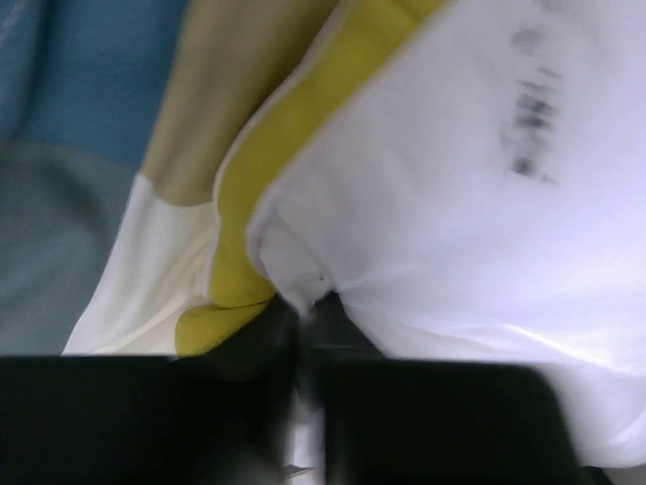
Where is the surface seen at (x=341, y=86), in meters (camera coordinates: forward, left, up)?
(0.127, -0.006, 0.052)

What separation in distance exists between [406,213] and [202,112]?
3.02 inches

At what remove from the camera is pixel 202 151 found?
12.8cm

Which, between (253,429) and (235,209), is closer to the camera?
(253,429)

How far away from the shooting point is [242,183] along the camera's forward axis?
0.424 feet

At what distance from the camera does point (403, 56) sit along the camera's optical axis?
0.127m

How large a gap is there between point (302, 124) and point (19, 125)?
0.083 metres

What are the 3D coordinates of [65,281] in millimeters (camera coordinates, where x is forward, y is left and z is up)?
(138, 91, -12)

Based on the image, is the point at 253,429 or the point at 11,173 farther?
the point at 11,173

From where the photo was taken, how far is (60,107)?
112mm

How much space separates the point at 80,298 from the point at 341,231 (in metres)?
0.098

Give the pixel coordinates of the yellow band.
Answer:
[263,172]

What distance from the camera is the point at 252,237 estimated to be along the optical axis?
13.0 centimetres

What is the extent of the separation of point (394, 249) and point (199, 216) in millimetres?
71

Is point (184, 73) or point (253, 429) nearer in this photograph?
point (253, 429)

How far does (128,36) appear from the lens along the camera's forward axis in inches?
4.16

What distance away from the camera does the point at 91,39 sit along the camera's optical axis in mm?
104

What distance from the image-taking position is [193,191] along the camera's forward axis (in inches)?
5.32
